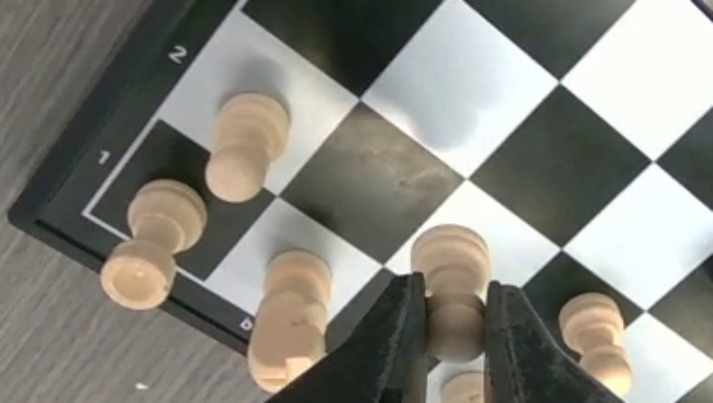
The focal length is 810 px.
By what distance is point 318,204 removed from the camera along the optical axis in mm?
195

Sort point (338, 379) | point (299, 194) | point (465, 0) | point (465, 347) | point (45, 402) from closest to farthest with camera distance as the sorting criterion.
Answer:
1. point (338, 379)
2. point (465, 347)
3. point (465, 0)
4. point (299, 194)
5. point (45, 402)

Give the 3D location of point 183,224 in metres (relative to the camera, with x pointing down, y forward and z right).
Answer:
(0.005, 0.188, -0.038)

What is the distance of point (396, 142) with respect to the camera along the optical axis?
186mm

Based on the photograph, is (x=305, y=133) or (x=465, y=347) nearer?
(x=465, y=347)

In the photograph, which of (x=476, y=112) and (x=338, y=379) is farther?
(x=476, y=112)

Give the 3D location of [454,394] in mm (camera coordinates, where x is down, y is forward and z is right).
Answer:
(52, 216, 27)

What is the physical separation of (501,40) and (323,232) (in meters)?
0.06

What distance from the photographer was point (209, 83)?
0.18 meters

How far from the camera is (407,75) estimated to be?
17.7 cm

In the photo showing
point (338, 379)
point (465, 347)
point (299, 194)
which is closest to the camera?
point (338, 379)

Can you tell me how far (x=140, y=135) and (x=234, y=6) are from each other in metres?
0.04

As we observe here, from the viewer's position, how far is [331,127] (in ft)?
0.61

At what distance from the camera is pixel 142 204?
0.618 feet

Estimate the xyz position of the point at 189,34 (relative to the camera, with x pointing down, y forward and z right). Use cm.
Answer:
(-3.5, 17.6, -3.5)

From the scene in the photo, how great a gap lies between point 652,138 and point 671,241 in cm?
3.0

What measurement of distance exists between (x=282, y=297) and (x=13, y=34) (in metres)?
0.09

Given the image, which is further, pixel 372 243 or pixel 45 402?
pixel 45 402

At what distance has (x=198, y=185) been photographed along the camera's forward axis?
0.637 feet

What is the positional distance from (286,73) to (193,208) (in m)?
0.04

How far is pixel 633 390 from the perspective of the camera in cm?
22.1

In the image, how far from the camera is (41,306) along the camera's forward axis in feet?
0.77

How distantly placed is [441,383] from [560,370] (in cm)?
13.0
